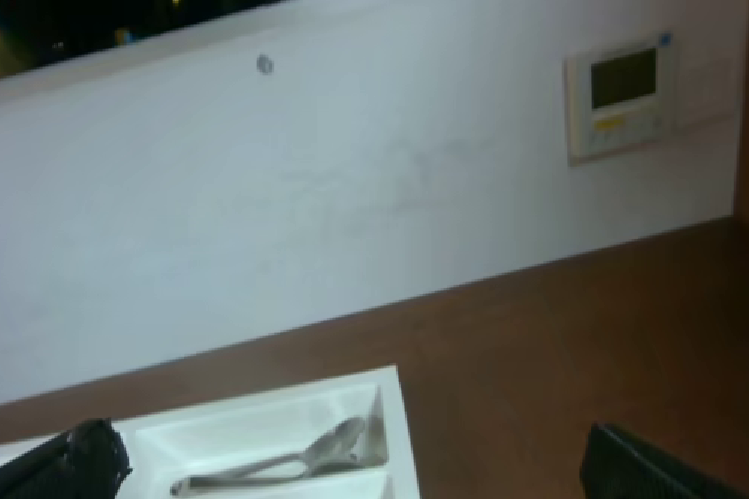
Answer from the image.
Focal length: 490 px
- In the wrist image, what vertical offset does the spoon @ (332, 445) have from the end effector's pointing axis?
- down 9.9 inches
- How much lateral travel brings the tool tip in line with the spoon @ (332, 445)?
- left 0.6 inches
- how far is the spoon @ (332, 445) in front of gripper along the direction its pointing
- approximately 9.9 inches
